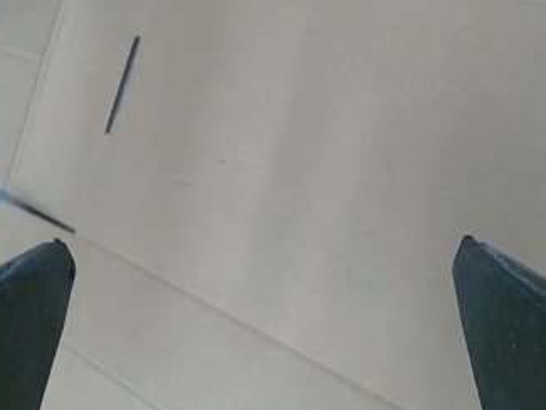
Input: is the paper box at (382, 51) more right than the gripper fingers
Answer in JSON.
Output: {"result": true}
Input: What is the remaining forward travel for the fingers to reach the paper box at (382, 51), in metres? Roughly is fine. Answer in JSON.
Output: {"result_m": 0.15}
